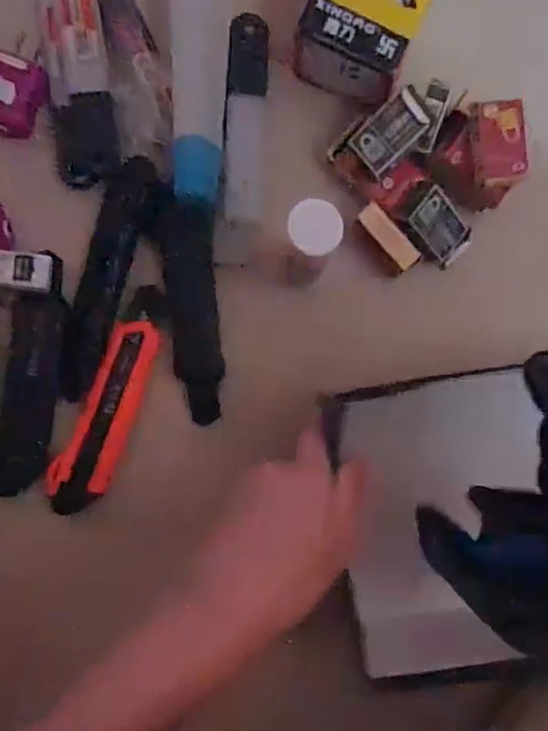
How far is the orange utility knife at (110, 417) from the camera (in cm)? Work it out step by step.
Edges: (151, 322), (59, 515)
Real size across the line of sight ≈ 14.7 cm
Size in pixels = √((151 − 59)² + (515 − 322)²) = 214 px
Focal length ≈ 580 px
Distance = focal length × real size ÷ size in pixels = 580 × 14.7 ÷ 214 = 39.8 cm
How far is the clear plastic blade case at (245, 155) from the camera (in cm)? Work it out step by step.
Edges: (253, 13), (236, 265)
Real size across the line of sight ≈ 16.7 cm
Size in pixels = √((253 − 236)² + (265 − 13)²) = 253 px
Distance = focal length × real size ÷ size in pixels = 580 × 16.7 ÷ 253 = 38.3 cm
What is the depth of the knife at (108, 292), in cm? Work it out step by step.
Edges: (141, 157), (64, 398)
Real size across the line of sight ≈ 17.1 cm
Size in pixels = √((141 − 64)² + (398 − 157)²) = 253 px
Distance = focal length × real size ÷ size in pixels = 580 × 17.1 ÷ 253 = 39.2 cm
